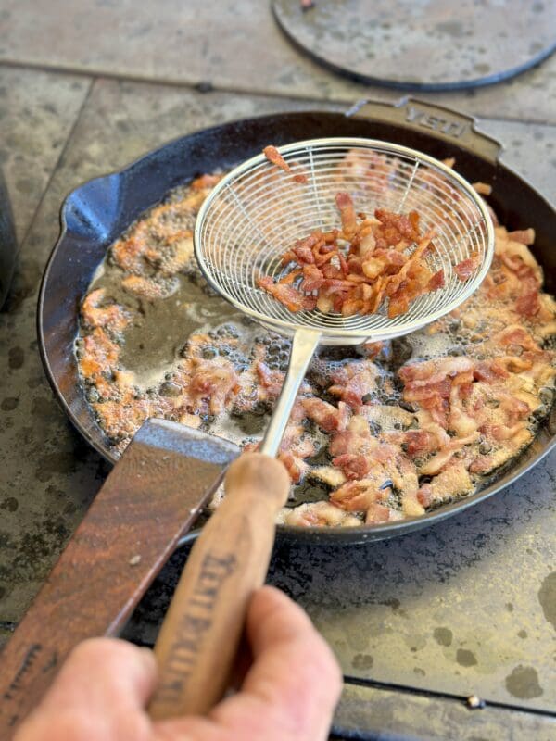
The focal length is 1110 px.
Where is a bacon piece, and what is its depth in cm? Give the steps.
Location: (319, 516)
Edge pixels: (281, 513), (360, 521)
Size in the image = sqrt((360 - 281)^2 + (521 - 513)^2) = 79 px
True size ≈ 3.1 cm
Distance = focal length * true size / size in the image = 1110 * 3.1 / 79 = 43.6 cm
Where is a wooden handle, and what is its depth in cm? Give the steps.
Location: (218, 590)
Edge pixels: (171, 716), (268, 457)
Size in the image = sqrt((268 - 171)^2 + (716 - 457)^2) = 277 px
True size ≈ 8.6 cm
Distance = focal length * true size / size in the image = 1110 * 8.6 / 277 = 34.5 cm
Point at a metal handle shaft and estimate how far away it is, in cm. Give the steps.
Location: (290, 387)
Edge pixels: (267, 455), (309, 330)
Size in the image = sqrt((309 - 267)^2 + (455 - 330)^2) = 132 px
True size ≈ 5.0 cm
Distance = focal length * true size / size in the image = 1110 * 5.0 / 132 = 42.0 cm
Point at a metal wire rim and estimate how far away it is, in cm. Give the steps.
Location: (299, 210)
Edge pixels: (194, 235), (491, 221)
Size in the image = sqrt((491 - 194)^2 + (235 - 221)^2) = 297 px
True size ≈ 13.9 cm
Distance = focal length * true size / size in the image = 1110 * 13.9 / 297 = 51.9 cm
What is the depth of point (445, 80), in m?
0.613
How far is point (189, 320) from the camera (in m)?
0.501
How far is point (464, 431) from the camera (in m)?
0.456
